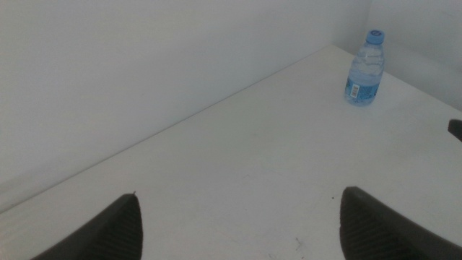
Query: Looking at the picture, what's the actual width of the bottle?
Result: 0.063 meters or so.
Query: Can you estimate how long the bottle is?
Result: I'd guess 0.157 meters.
